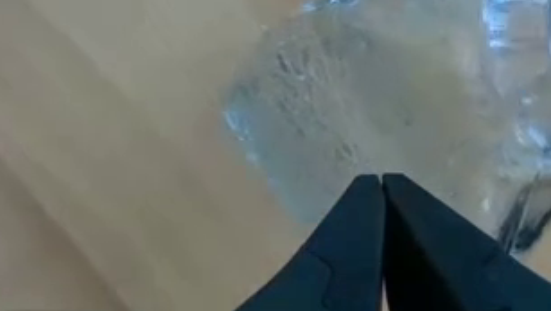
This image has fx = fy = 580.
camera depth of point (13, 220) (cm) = 19.9
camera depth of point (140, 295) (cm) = 17.4
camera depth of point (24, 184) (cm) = 16.3
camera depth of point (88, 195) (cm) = 16.9
